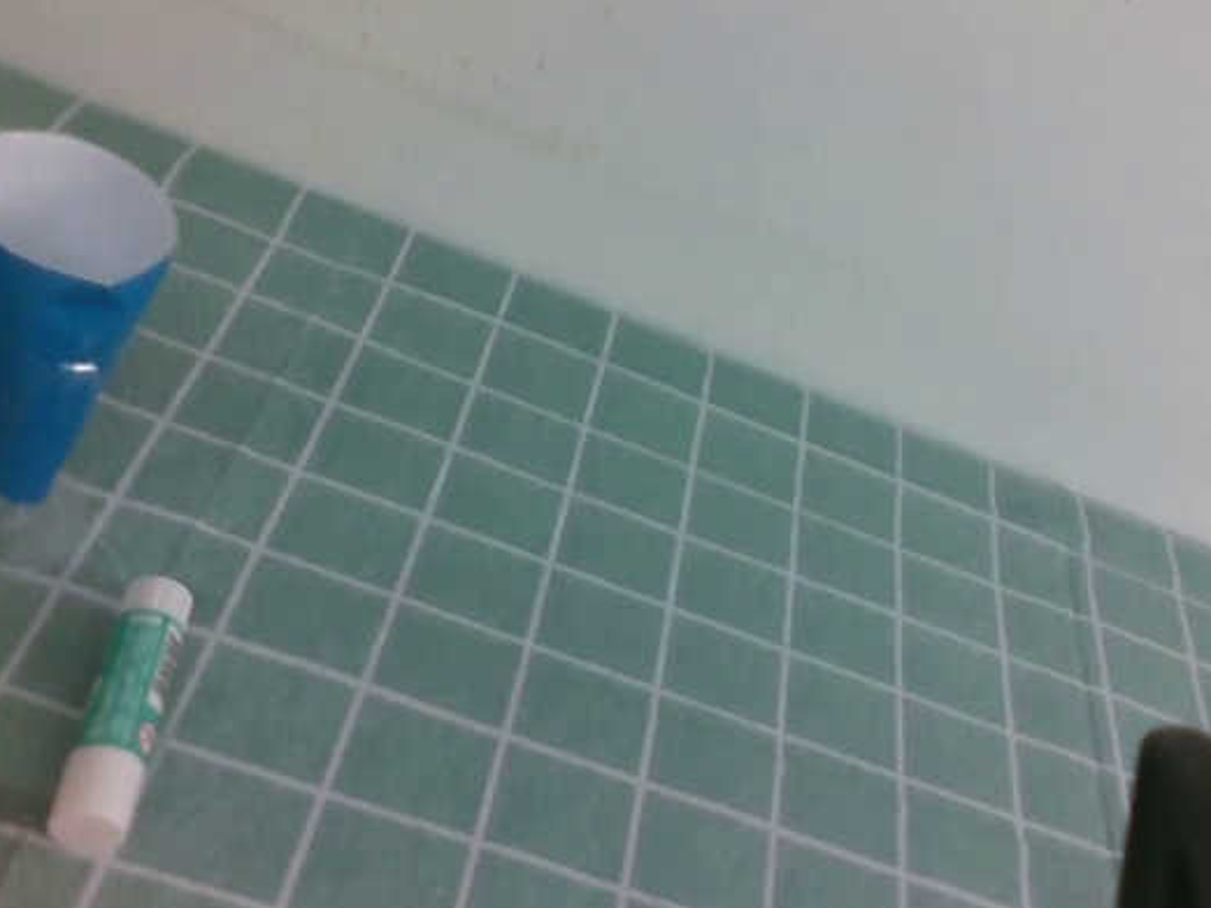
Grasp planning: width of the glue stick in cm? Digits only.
2.0
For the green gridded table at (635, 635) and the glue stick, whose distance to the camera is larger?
green gridded table
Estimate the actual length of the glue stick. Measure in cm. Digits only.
8.6
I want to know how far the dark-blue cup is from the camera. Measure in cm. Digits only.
36.1
